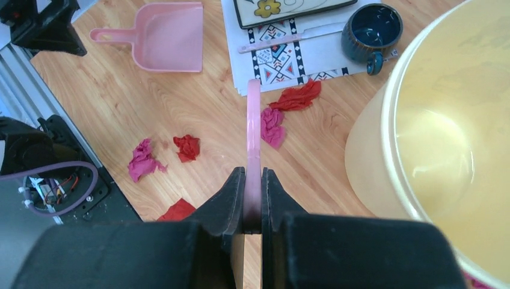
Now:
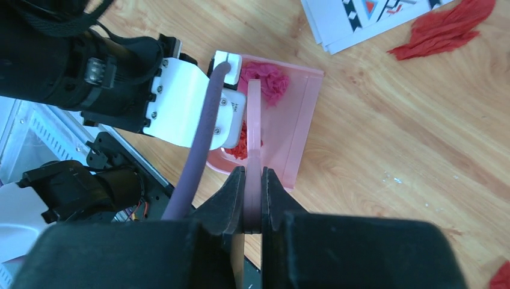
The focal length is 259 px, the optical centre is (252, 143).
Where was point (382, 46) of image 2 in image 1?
[271, 97]
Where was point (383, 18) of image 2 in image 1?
[274, 82]
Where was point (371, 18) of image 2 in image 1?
[267, 80]
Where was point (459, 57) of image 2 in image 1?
[309, 113]
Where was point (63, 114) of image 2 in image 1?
[21, 94]
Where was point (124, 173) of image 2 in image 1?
[66, 148]
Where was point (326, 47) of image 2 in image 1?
[240, 91]
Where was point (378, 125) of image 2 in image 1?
[262, 145]
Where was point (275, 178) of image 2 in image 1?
on the gripper
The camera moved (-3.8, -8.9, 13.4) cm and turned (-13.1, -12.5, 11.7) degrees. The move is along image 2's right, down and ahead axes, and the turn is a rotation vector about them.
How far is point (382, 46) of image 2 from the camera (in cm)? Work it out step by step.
Same point in image 1: (271, 97)
Lens distortion: small
With the camera's turn undone = (271, 97) rotated by (13.1, 12.5, -11.7) degrees = (316, 20)
Parallax in x = 316 − 382 = -66 px
Pixels from centre = 316 − 252 = 64 px
Depth = (focal length × move right − pixels from centre × move ahead) ÷ parallax = (259 × (-3.8) − 64 × 13.4) ÷ (-66) = (-984.2 − 857.6) ÷ (-66) = -1841.8 ÷ (-66) = 27.9 cm
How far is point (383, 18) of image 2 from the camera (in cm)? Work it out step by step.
Same point in image 1: (274, 82)
Lens distortion: small
With the camera's turn undone = (274, 82) rotated by (13.1, 12.5, -11.7) degrees = (316, 1)
Parallax in x = 316 − 383 = -67 px
Pixels from centre = 316 − 252 = 64 px
Depth = (focal length × move right − pixels from centre × move ahead) ÷ parallax = (259 × (-3.8) − 64 × 13.4) ÷ (-67) = (-984.2 − 857.6) ÷ (-67) = -1841.8 ÷ (-67) = 27.5 cm
